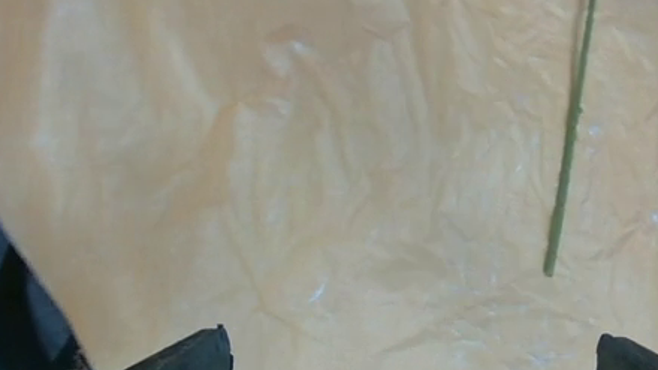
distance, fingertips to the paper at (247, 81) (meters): 0.18
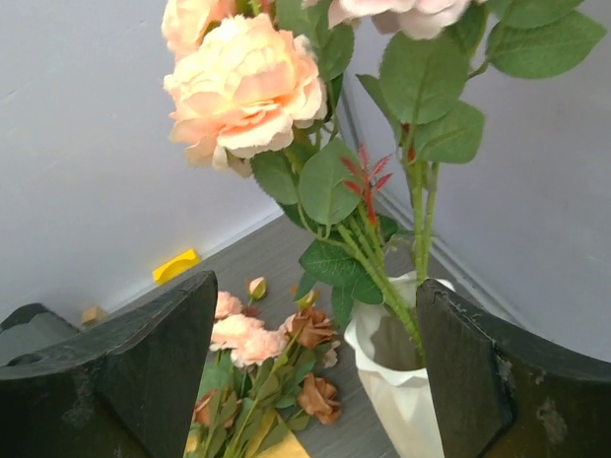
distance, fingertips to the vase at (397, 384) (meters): 0.11
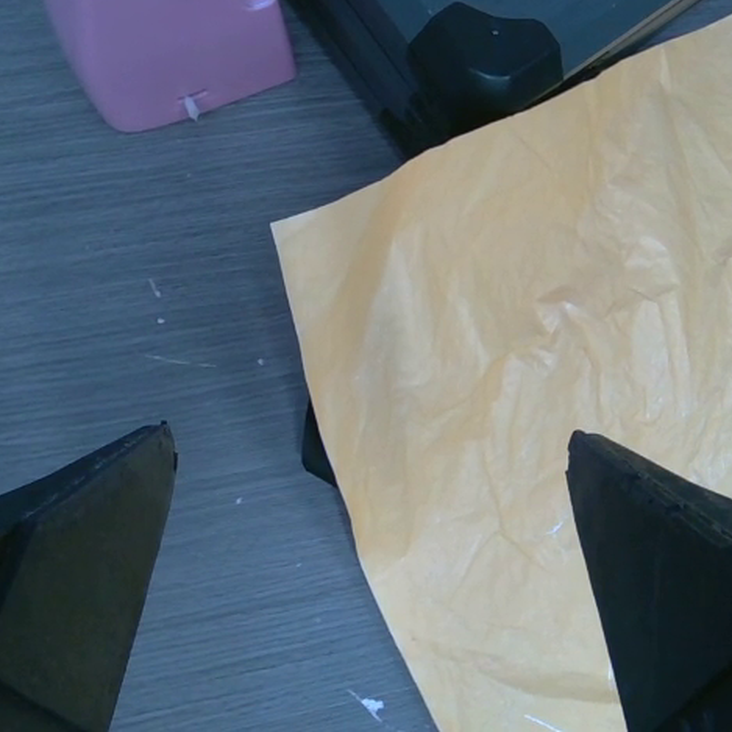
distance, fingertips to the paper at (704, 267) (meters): 0.30
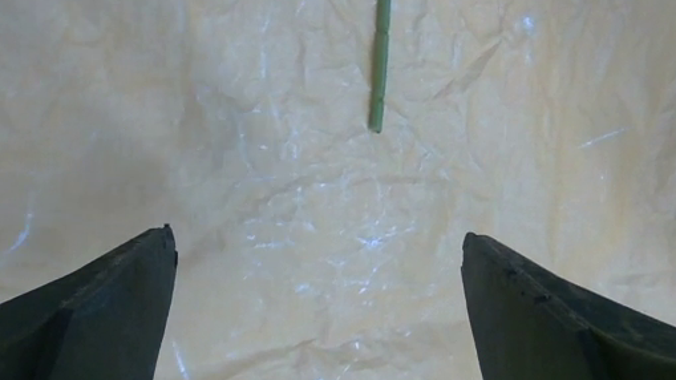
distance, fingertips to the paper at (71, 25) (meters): 0.13
